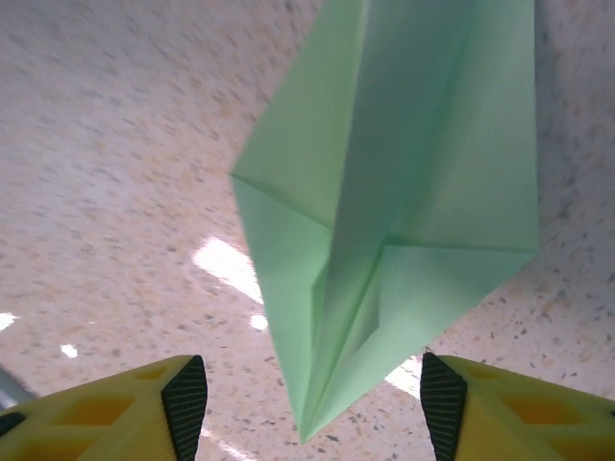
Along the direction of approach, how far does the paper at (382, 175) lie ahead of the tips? 6.5 centimeters
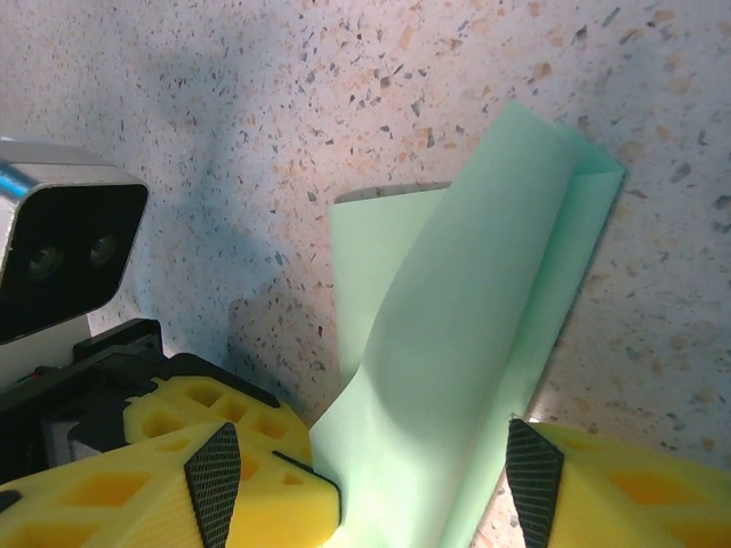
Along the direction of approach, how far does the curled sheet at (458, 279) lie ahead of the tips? 1.5 centimeters
